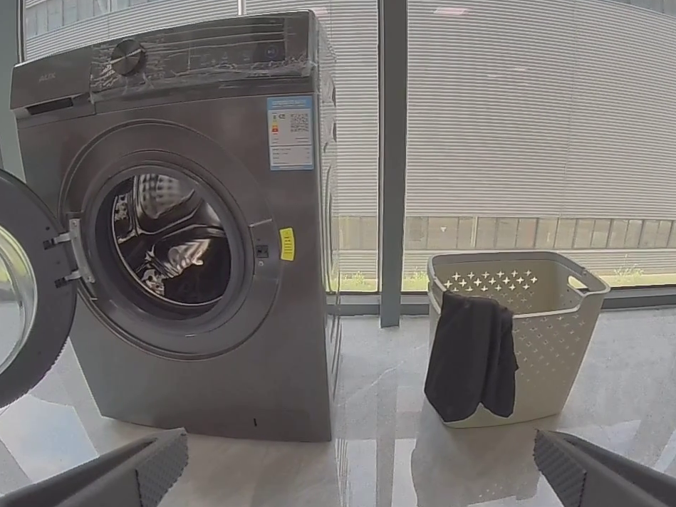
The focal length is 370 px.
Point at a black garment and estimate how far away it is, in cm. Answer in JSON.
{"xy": [468, 353], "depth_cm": 66.4}
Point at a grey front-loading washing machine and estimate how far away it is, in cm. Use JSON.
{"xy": [185, 221], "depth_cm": 69.1}
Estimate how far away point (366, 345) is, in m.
1.132
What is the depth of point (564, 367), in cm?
73.7
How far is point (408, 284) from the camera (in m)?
1.299
